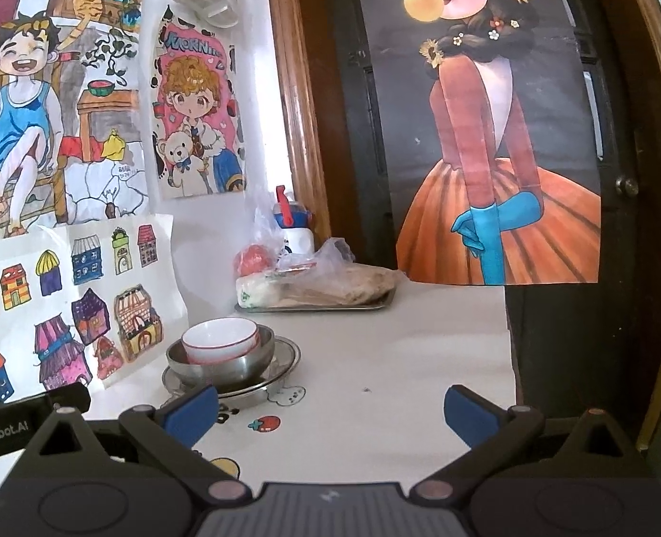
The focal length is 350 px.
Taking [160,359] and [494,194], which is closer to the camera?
[160,359]

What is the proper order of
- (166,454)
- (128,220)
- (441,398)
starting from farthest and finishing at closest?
(128,220), (441,398), (166,454)

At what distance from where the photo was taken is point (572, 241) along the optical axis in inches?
32.39

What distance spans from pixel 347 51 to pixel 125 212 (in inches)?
31.53

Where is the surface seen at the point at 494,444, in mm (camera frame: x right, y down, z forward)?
(36, 38, 64)

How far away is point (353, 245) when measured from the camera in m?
0.975

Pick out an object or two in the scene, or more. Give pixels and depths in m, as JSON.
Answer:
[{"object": "table", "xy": [399, 352], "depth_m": 0.441}]

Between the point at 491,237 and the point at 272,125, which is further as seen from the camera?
the point at 491,237

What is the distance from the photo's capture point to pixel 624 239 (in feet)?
2.481

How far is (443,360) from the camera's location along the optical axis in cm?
40.0

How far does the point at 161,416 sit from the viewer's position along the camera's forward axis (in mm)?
86

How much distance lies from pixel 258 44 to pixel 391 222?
619 millimetres

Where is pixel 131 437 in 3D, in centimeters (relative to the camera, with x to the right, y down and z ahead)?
(-4.6, 3.8, 6.6)

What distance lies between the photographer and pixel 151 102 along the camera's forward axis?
0.506 meters

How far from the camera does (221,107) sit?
68.1 cm

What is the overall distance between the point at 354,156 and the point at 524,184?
0.489 meters

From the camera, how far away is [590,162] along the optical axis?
752mm

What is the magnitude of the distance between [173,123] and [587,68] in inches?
41.67
